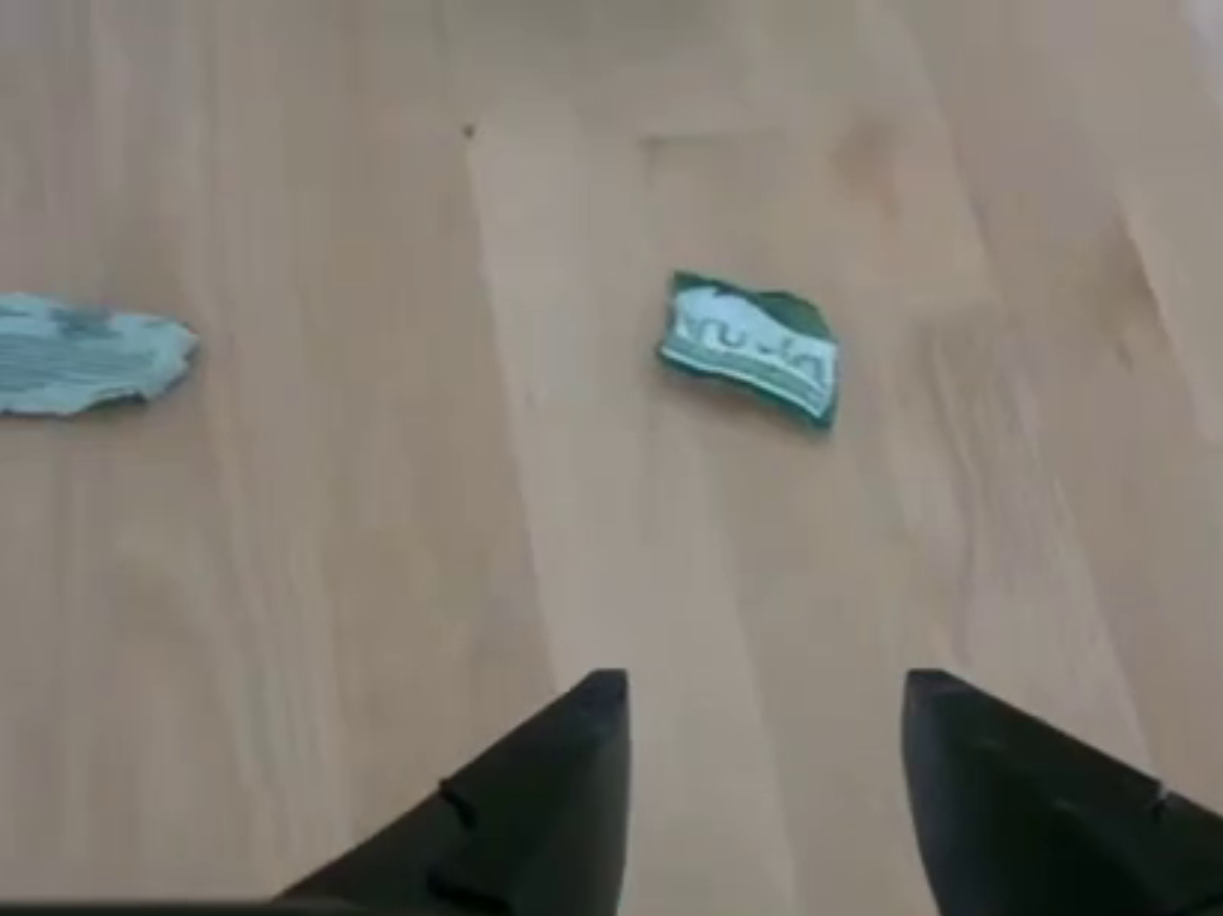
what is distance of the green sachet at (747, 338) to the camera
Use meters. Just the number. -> 0.245
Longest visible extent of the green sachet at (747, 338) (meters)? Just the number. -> 0.046
